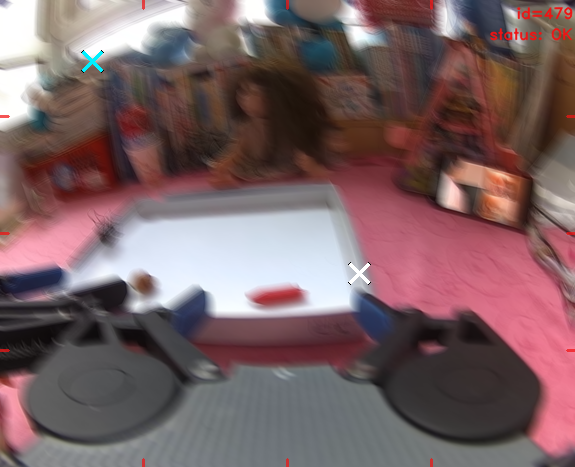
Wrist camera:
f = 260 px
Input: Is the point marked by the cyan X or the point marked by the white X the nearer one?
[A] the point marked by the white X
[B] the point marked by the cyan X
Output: [A] the point marked by the white X
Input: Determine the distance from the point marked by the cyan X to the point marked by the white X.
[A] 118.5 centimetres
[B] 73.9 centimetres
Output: [B] 73.9 centimetres
